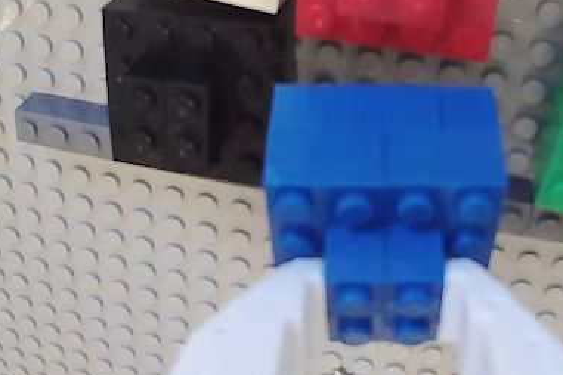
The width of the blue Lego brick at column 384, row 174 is 33mm.
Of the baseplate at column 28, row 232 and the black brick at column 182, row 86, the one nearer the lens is the black brick.
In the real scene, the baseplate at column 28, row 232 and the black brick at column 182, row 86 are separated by 94mm, point to point.
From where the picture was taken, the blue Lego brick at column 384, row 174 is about 114mm away.
